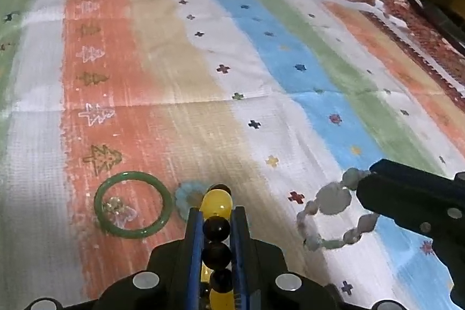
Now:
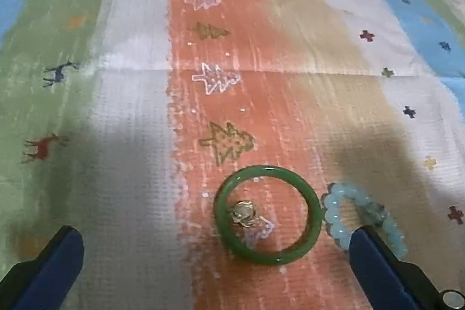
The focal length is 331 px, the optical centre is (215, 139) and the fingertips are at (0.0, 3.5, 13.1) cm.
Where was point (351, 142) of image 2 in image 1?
[200, 152]
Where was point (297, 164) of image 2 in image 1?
[155, 170]
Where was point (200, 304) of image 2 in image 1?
[86, 267]
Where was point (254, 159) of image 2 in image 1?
[122, 168]
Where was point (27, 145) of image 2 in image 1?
out of view
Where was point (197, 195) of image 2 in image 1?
[82, 196]
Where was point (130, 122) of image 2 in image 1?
[34, 149]
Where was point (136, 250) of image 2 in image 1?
[41, 235]
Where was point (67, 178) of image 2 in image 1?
out of view
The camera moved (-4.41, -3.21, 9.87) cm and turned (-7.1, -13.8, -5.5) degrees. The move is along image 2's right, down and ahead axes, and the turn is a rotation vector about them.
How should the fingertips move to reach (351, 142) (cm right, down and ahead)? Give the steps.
Same point in image 1: (200, 152)
Lens distortion: too large to triangulate
Depth by eye ≈ 26.8 cm
Right of the camera ≈ 11.7 cm
Down from the camera ≈ 0.3 cm
From the fingertips = (right, down, depth) − fingertips = (11.7, 0.3, 26.8) − (0.0, 3.5, 13.1) = (11.7, -3.2, 13.7) cm
If I closed now, would that point be between the fingertips? no
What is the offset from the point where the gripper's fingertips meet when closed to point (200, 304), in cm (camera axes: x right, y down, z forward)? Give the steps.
Same point in image 1: (86, 267)
Lens distortion: large, but it has little effect on this depth
Without the rotation = (86, 267) rotated by (7.1, 13.8, 5.5) degrees = (166, 207)
Parallax in y = 207 − 304 = -97 px
Pixels from centre = 207 − 139 = 68 px
Depth = (focal length × move down − pixels from centre × move ahead) ÷ parallax = (331 × (-3.21) − 68 × 9.87) ÷ (-97) = (-1062.51 − 671.16) ÷ (-97) = -1733.67 ÷ (-97) = 17.9 cm
Right of the camera ≈ -0.9 cm
Down from the camera ≈ 9.9 cm
From the fingertips = (right, down, depth) − fingertips = (-0.9, 9.9, 17.9) − (0.0, 3.5, 13.1) = (-0.9, 6.4, 4.8) cm
If I closed now, would that point be between the fingertips? no
